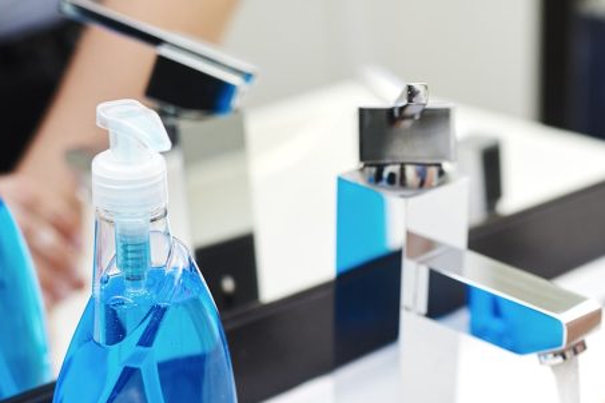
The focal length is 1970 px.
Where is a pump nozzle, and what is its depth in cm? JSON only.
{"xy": [131, 178], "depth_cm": 76.7}
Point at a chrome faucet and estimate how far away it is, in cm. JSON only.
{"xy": [425, 287], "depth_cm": 88.9}
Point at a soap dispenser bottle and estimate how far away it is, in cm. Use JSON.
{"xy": [142, 380], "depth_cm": 80.8}
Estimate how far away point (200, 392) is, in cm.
82.7
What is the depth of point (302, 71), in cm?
100.2
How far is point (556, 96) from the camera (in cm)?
118.1
